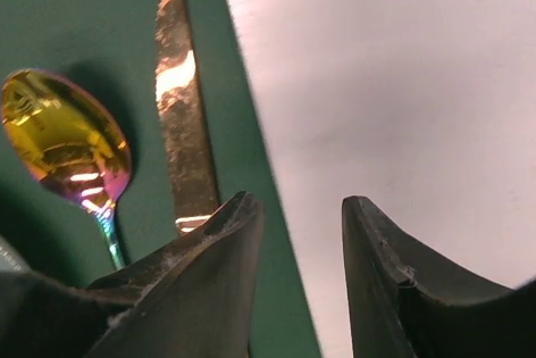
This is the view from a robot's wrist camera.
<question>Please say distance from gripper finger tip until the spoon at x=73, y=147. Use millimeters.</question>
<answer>93 mm from the fingertips.</answer>
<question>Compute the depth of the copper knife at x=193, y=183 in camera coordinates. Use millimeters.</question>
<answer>It's roughly 200 mm from the lens.</answer>
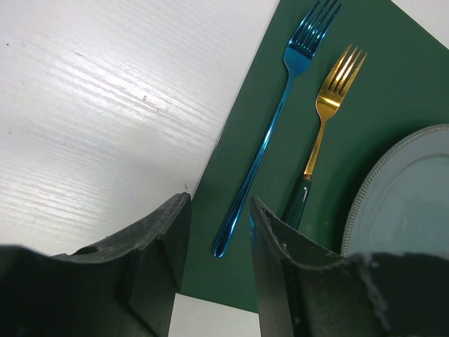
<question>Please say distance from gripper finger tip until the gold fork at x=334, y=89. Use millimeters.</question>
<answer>148 mm from the fingertips.</answer>
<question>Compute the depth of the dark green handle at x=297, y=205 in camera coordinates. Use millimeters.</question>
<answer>It's roughly 228 mm from the lens.</answer>
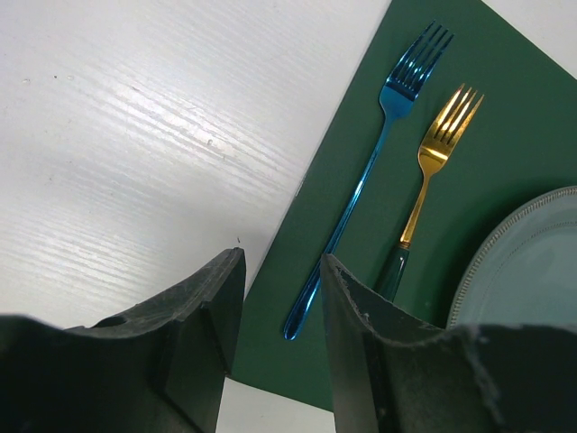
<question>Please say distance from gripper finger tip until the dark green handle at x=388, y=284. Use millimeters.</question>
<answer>113 mm from the fingertips.</answer>
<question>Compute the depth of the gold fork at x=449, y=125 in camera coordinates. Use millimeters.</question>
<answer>It's roughly 234 mm from the lens.</answer>
